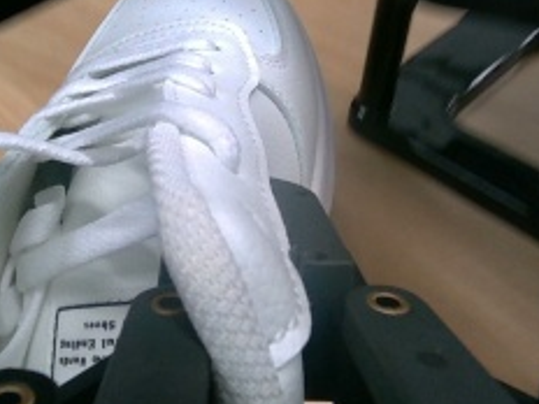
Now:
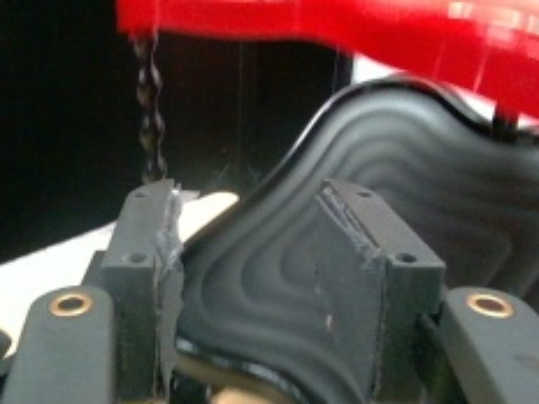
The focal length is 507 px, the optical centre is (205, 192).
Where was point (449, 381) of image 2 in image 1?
on the gripper
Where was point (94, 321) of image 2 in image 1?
moved
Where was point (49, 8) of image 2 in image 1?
out of view
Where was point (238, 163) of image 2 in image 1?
out of view
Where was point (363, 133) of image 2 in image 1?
out of view
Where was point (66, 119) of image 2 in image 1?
out of view
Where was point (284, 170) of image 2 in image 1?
out of view
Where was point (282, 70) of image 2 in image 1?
out of view
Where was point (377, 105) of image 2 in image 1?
out of view
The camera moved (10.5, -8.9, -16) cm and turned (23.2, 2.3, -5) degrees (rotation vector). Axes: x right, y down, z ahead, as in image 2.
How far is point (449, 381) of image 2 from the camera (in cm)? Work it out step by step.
Same point in image 1: it moves with the camera, so can't triangulate
Depth ≈ 6.6 cm
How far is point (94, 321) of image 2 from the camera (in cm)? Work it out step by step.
Same point in image 1: it moved, so can't triangulate
Depth ≈ 6.6 cm
